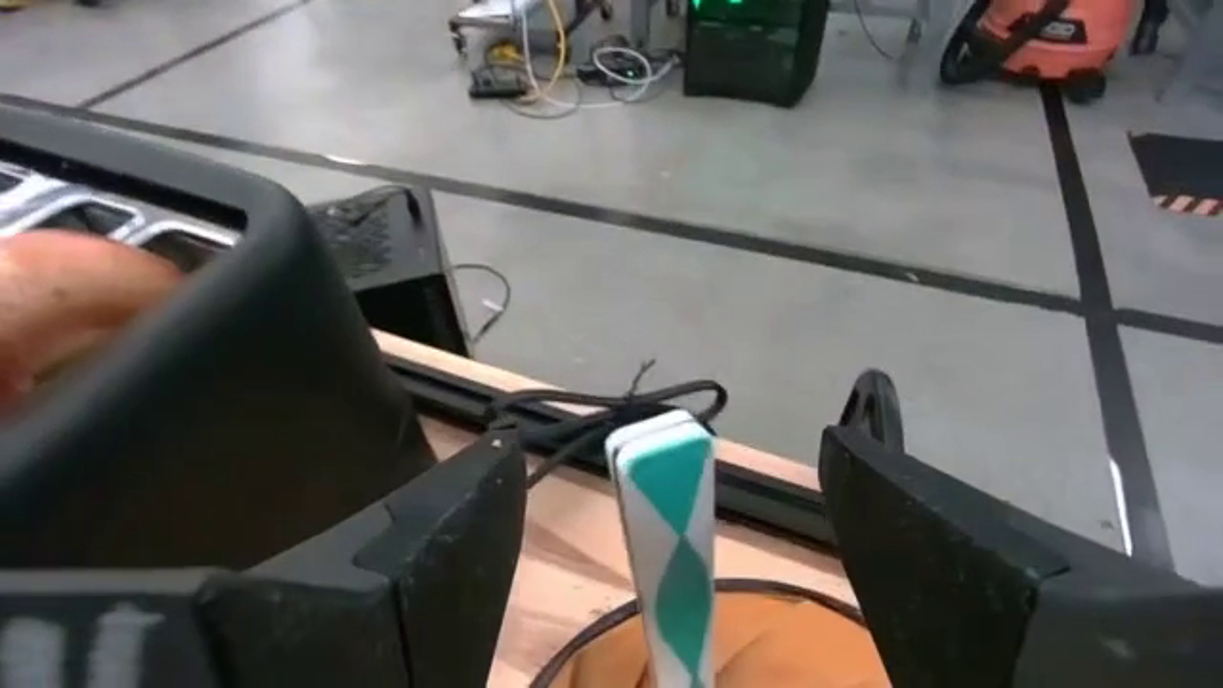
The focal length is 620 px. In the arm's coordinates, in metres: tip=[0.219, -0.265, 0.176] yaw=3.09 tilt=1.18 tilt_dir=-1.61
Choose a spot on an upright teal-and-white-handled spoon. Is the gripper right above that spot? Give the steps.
Upright teal-and-white-handled spoon: at (662, 520)
Spot straight below the gripper: (674, 453)
Gap right in the image ≈ -0.003 m
Gap up in the image ≈ -0.009 m
Image right, in the arm's axes = (cos(yaw), sin(yaw)) = (cos(3.09), sin(3.09)) = (-0.999, 0.052)
Image up, in the arm's axes = (-sin(yaw), cos(yaw)) = (-0.052, -0.999)
Move = gap right × image right + gap up × image up = -0.003 × (-0.999, 0.052) + (-0.009) × (-0.052, -0.999) = (0.003, 0.009) m
Target = tip + move = (0.219, -0.265) + (0.003, 0.009) = (0.222, -0.256) m
Length of the move = √(0.003² + 0.009²) = 0.009 m
Lined up (within 0.02 m)? 0.009 < 0.02, so yes
